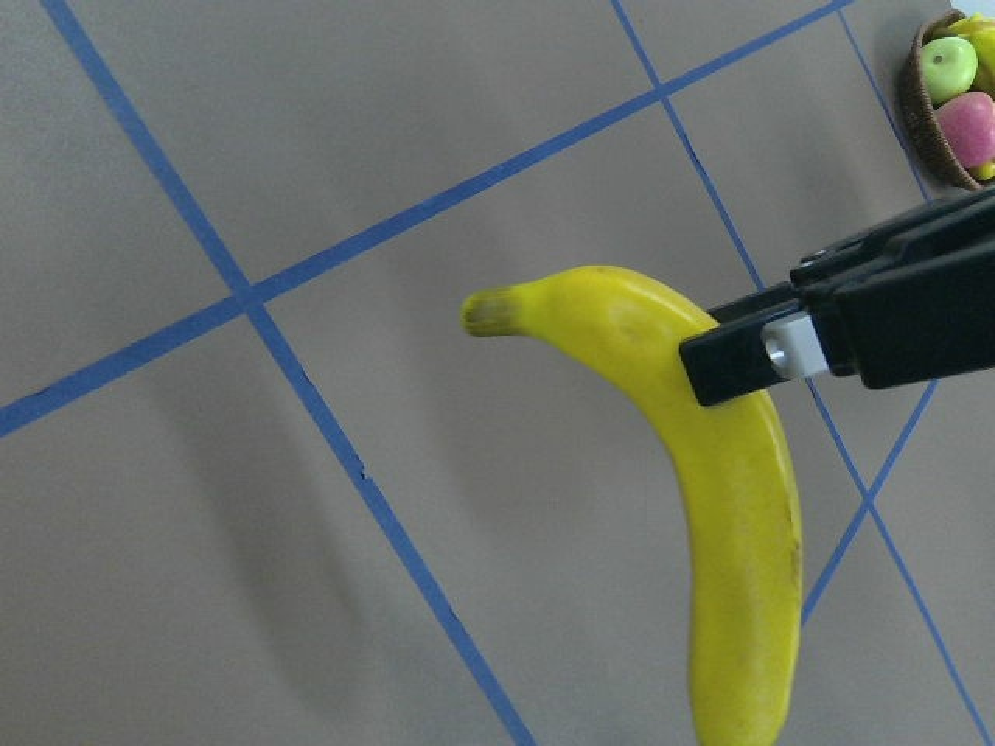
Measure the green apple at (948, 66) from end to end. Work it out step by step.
True size ≈ 7.0 cm
Edge pixels: (935, 39), (961, 92)
Apparent size = √((961 − 935)² + (92 − 39)²) = 59 px
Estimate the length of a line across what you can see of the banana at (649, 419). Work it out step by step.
True size ≈ 15.9 cm
Edge pixels: (565, 272), (794, 675)
Apparent size = √((794 − 565)² + (675 − 272)²) = 464 px
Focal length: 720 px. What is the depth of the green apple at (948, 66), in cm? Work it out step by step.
Depth = focal length × true size ÷ apparent size = 720 × 7.0 ÷ 59 = 85.4 cm
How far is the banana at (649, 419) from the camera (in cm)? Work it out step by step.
Depth = focal length × true size ÷ apparent size = 720 × 15.9 ÷ 464 = 24.7 cm
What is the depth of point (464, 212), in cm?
43.6
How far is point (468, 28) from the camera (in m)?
0.468
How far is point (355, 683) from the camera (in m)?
0.339
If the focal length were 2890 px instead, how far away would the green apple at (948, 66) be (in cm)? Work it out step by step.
Depth = focal length × true size ÷ apparent size = 2890 × 7.0 ÷ 59 = 342.9 cm
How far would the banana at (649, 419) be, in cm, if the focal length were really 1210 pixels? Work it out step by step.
Depth = focal length × true size ÷ apparent size = 1210 × 15.9 ÷ 464 = 41.5 cm
